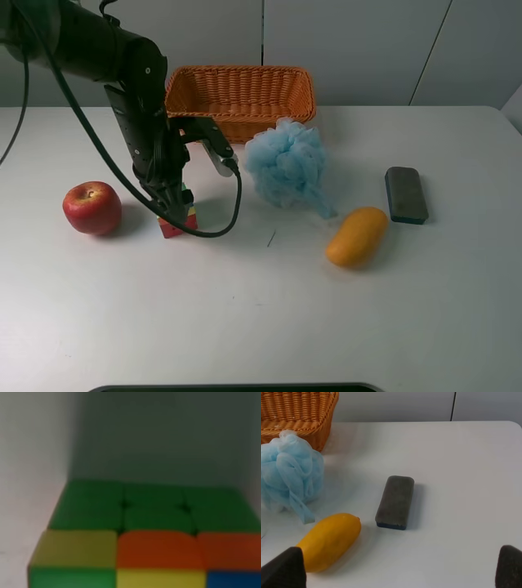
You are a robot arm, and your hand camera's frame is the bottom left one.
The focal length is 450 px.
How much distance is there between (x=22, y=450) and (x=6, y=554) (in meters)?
0.04

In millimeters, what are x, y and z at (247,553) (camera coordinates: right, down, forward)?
(28, 15, 109)

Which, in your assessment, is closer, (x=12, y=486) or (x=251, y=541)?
(x=251, y=541)

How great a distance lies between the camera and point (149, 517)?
0.418 ft

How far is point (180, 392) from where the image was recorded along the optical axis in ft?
0.47

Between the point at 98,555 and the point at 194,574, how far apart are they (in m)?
0.02

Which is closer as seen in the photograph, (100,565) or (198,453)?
(100,565)

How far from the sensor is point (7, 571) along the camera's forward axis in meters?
0.17

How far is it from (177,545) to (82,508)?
0.03m

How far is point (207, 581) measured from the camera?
10.1cm

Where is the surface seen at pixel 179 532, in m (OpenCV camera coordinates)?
(0.013, 0.011, 0.118)

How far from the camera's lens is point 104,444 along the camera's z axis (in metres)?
0.15

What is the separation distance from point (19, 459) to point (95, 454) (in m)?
0.03

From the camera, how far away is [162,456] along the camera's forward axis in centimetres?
15.1

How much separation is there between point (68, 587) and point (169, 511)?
4.3 cm

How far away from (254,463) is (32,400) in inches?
2.92

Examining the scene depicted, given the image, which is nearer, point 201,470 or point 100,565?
point 100,565

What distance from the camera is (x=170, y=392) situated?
5.70 inches

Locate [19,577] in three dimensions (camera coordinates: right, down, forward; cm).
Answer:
(-4.1, 3.3, 16.8)

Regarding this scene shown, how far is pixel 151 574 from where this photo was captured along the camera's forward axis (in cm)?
10.1

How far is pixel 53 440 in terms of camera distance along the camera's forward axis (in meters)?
0.15
